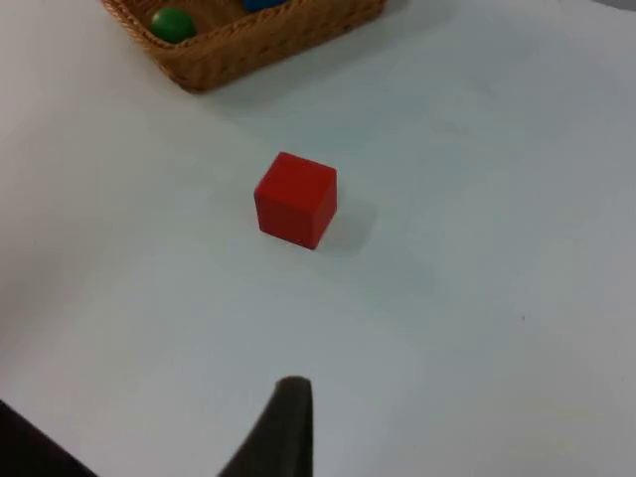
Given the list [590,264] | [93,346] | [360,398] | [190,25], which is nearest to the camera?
[360,398]

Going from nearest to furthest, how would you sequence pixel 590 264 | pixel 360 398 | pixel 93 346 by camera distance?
pixel 360 398, pixel 93 346, pixel 590 264

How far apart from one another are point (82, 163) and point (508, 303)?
14.80 inches

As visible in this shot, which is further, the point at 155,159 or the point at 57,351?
the point at 155,159

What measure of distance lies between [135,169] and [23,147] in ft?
0.36

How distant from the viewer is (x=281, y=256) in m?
0.47

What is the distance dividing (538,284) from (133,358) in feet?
0.98

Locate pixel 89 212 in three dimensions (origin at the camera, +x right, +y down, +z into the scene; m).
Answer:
(-0.187, -0.036, 0.503)

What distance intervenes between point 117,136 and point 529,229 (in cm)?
36.9

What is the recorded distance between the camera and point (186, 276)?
46.4 cm

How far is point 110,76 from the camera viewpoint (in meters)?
0.61

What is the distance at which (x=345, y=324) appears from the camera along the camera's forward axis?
437mm

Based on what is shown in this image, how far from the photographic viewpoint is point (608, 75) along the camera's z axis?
0.60m

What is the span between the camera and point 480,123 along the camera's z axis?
0.56 metres

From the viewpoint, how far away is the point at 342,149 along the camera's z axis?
21.37 inches

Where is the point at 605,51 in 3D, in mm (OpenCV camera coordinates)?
(294, -209, 622)

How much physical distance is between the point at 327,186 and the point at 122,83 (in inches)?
10.84

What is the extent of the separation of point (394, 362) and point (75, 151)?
0.34 meters

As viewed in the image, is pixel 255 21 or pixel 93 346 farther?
pixel 255 21

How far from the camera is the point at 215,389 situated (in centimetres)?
40.9

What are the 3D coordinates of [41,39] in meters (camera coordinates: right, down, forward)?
(-0.291, -0.229, 0.645)

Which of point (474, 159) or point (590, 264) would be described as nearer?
point (590, 264)

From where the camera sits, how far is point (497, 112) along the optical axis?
0.57 meters
